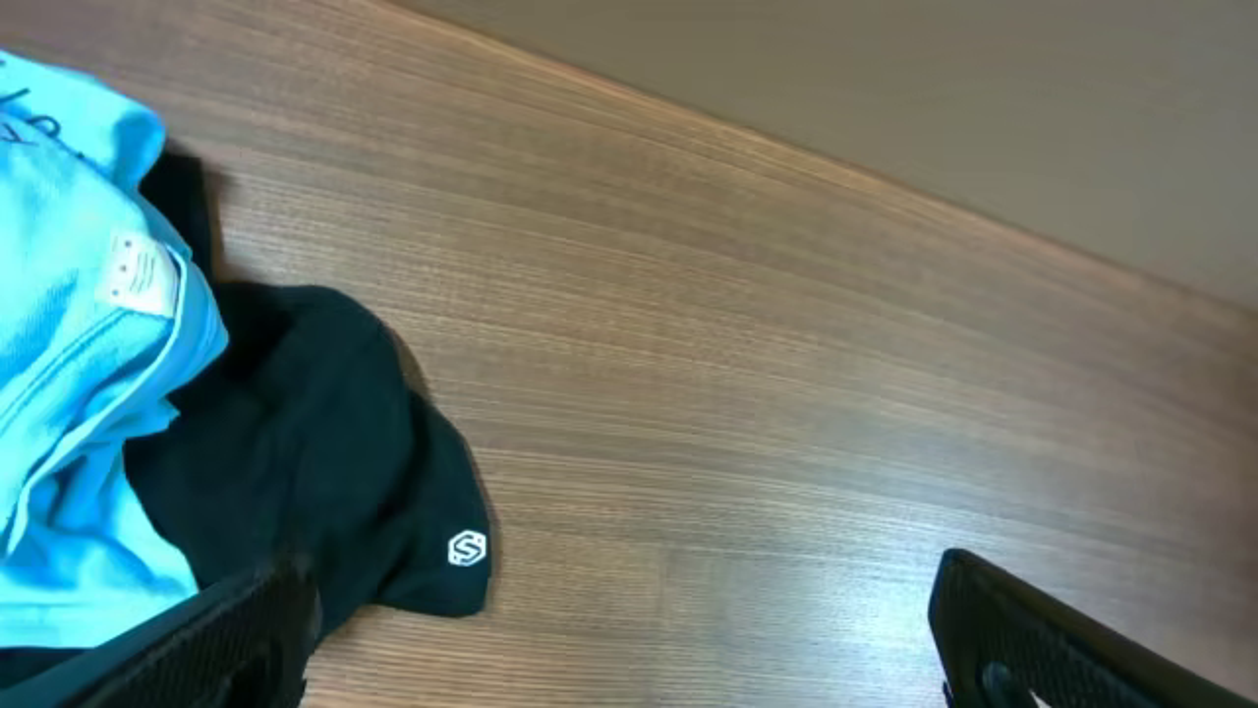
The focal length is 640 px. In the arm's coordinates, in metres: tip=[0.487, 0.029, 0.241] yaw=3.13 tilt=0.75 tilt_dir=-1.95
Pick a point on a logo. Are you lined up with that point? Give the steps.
Logo: at (468, 547)
Going straight down, the gripper lands at: (477, 528)
Error right in the picture ≈ -0.003 m
Error up in the picture ≈ -0.009 m
Picture right, in the arm's axes = (cos(yaw), sin(yaw)) = (cos(3.13), sin(3.13)) = (-1.000, 0.012)
Picture up, in the arm's axes = (-sin(yaw), cos(yaw)) = (-0.012, -1.000)
Move = error right * picture right + error up * picture up = -0.003 * (-1.000, 0.012) + (-0.009) * (-0.012, -1.000) = (0.003, 0.009) m
Target = tip + move = (0.487, 0.029) + (0.003, 0.009) = (0.490, 0.038) m
Distance to move = sqrt(0.003^2 + 0.009^2) = 0.009 m
Lined up (within 0.02 m)? 0.009 < 0.02, so yes
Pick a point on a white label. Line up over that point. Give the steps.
White label: at (138, 288)
Going straight down, the gripper lands at: (477, 528)
Error right in the picture ≈ -0.130 m
Error up in the picture ≈ 0.085 m
Picture right, in the arm's axes = (cos(yaw), sin(yaw)) = (cos(3.13), sin(3.13)) = (-1.000, 0.012)
Picture up, in the arm's axes = (-sin(yaw), cos(yaw)) = (-0.012, -1.000)
Move = error right * picture right + error up * picture up = -0.130 * (-1.000, 0.012) + 0.085 * (-0.012, -1.000) = (0.129, -0.087) m
Target = tip + move = (0.487, 0.029) + (0.129, -0.087) = (0.616, -0.058) m
Distance to move = sqrt(0.129^2 + (-0.087)^2) = 0.156 m
Lined up to begin with (within 0.02 m)? 0.156 >= 0.02, so no
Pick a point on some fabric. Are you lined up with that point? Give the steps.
Fabric: at (111, 325)
Going straight down, the gripper lands at: (477, 528)
Error right in the picture ≈ -0.139 m
Error up in the picture ≈ 0.072 m
Picture right, in the arm's axes = (cos(yaw), sin(yaw)) = (cos(3.13), sin(3.13)) = (-1.000, 0.012)
Picture up, in the arm's axes = (-sin(yaw), cos(yaw)) = (-0.012, -1.000)
Move = error right * picture right + error up * picture up = -0.139 * (-1.000, 0.012) + 0.072 * (-0.012, -1.000) = (0.138, -0.074) m
Target = tip + move = (0.487, 0.029) + (0.138, -0.074) = (0.625, -0.045) m
Distance to move = sqrt(0.138^2 + (-0.074)^2) = 0.157 m
Lined up (within 0.02 m)? 0.157 >= 0.02, so no
